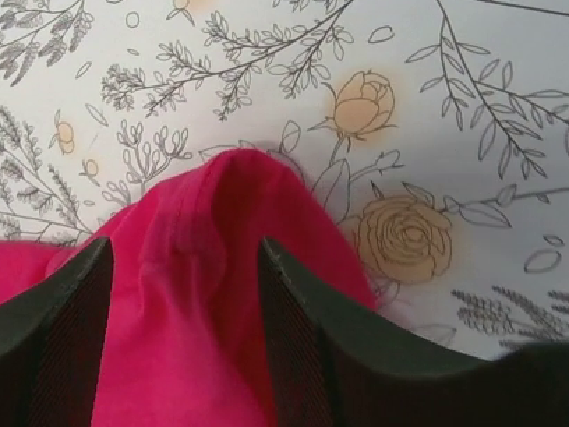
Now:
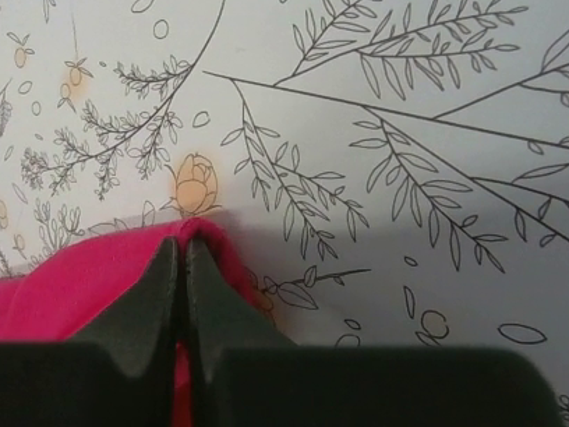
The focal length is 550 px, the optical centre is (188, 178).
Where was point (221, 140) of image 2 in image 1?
[406, 57]
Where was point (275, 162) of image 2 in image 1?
[478, 80]
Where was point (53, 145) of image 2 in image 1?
[155, 61]
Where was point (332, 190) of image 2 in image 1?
[551, 109]
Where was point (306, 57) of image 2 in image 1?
out of view
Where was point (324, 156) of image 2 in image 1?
[545, 75]
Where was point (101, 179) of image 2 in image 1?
[224, 98]
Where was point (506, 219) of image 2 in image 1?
out of view
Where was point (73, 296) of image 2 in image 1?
hidden
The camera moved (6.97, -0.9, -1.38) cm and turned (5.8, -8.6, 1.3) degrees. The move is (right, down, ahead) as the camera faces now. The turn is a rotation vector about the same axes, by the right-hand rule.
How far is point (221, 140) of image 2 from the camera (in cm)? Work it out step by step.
Match in image 1: (406, 57)
Lens distortion: small
Without the rotation = (406, 57) rotated by (-5.8, 8.6, -1.3) degrees = (501, 101)
Parallax in x = 501 − 221 = 280 px
Pixels from centre = 501 − 188 = 313 px
Depth = (focal length × move right − pixels from centre × move ahead) / parallax = (550 × 6.97 − 313 × (-1.38)) / 280 = (3833.5 − (-431.94)) / 280 = 4265.44 / 280 = 15.2 cm
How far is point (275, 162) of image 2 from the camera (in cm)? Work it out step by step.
Match in image 1: (478, 80)
Lens distortion: small
Without the rotation = (478, 80) rotated by (-5.8, 8.6, -1.3) degrees = (586, 122)
Parallax in x = 586 − 275 = 311 px
Pixels from centre = 586 − 188 = 398 px
Depth = (focal length × move right − pixels from centre × move ahead) / parallax = (550 × 6.97 − 398 × (-1.38)) / 311 = (3833.5 − (-549.24)) / 311 = 4382.74 / 311 = 14.1 cm
